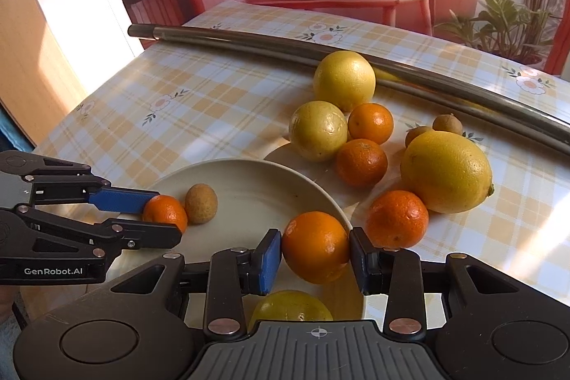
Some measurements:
<question>To keep the mandarin at (314, 239) from colliding with the yellow round fruit at (445, 168), which sideways direction in the image should it not be moved, left or right?</question>
<answer>right</answer>
<question>With y growing downward, would a filter keeping objects whose y is greater than the y of the lemon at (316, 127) keep the mandarin at (314, 239)?</question>
<answer>yes</answer>
<question>Suppose the robot wants the yellow round fruit at (445, 168) dead centre in its view. Should it rotate the camera right or left?</question>
<answer>right</answer>
<question>If this photo were rotated 180 degrees, which would then sit nearer the top edge, the mandarin at (314, 239) or the yellow round fruit at (445, 168)?</question>
<answer>the mandarin</answer>
